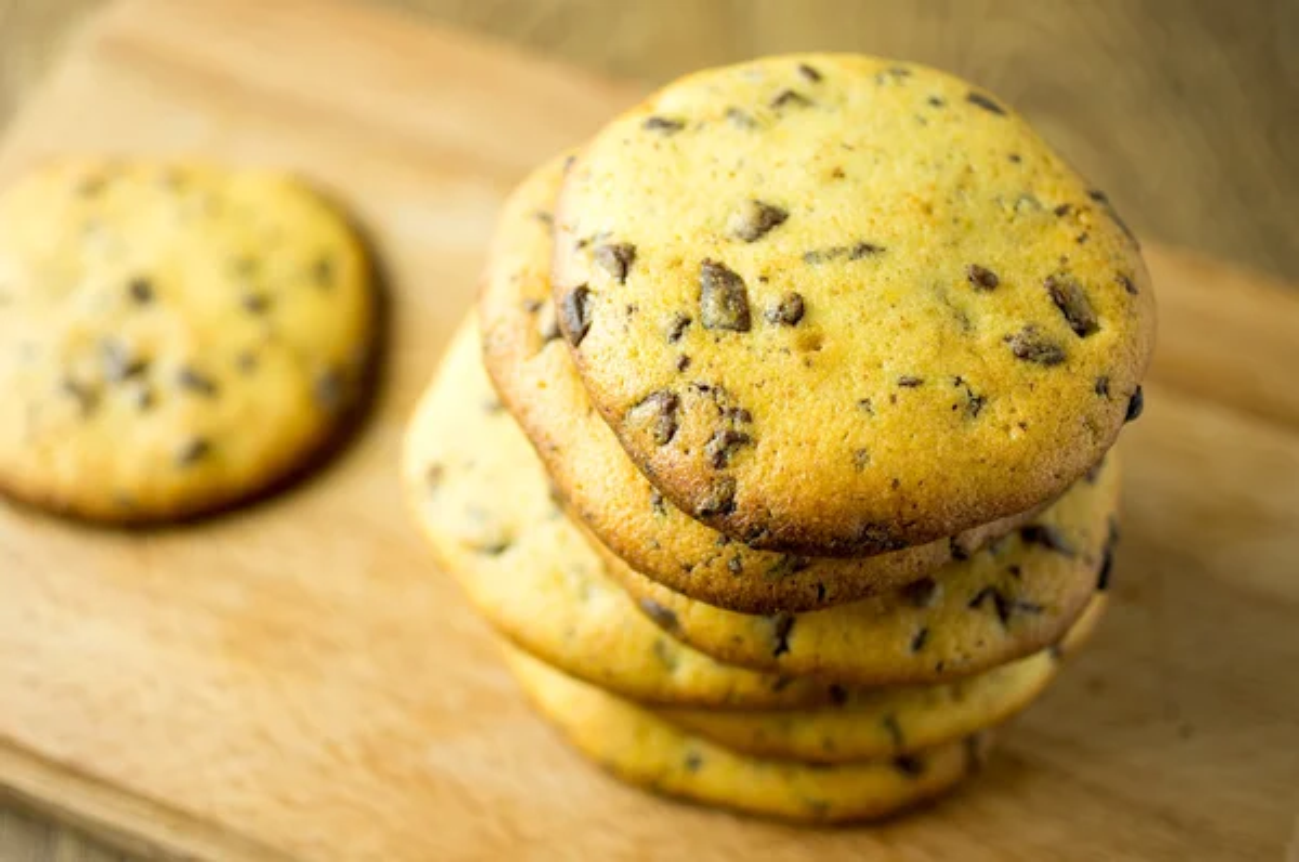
1. How broad is the round cookie at (847, 302)? Answer in a sentence.
I'd put it at 0.074 m.
2. Is the breadth of the stack of cookie at (789, 432) smaller than 0.04 m? Yes or no?
no
3. Find the depth of the round cookie at (847, 302). Answer in a sentence.
The round cookie at (847, 302) sits about 0.268 m away.
